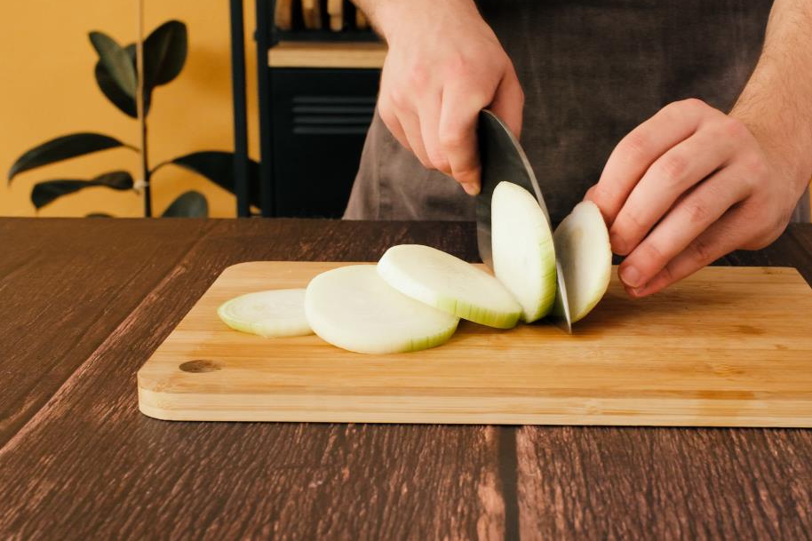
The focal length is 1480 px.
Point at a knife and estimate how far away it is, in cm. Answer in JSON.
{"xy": [519, 174], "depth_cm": 77.1}
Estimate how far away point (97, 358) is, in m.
0.725
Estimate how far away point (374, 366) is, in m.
0.704
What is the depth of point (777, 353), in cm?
73.0
